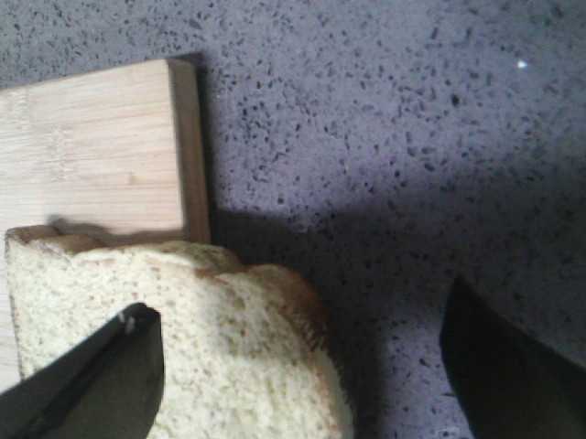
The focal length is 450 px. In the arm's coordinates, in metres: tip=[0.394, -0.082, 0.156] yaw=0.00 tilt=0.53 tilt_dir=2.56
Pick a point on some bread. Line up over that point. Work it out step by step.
Bread: at (251, 372)
Where the gripper would land: (359, 288)
Gap right in the image ~ -0.025 m
Gap up in the image ~ -0.021 m
Image right, in the arm's axes = (cos(yaw), sin(yaw)) = (cos(0.00), sin(0.00)) = (1.000, 0.000)
Image up, in the arm's axes = (-sin(yaw), cos(yaw)) = (0.000, 1.000)
Move = gap right * image right + gap up * image up = -0.025 * (1.000, 0.000) + (-0.021) * (0.000, 1.000) = (-0.025, -0.021) m
New position = tip + move = (0.394, -0.082) + (-0.025, -0.021) = (0.369, -0.103) m
Distance to move = sqrt((-0.025)**2 + (-0.021)**2) = 0.033 m
Lined up to begin with (within 0.02 m)? 0.033 >= 0.02, so no
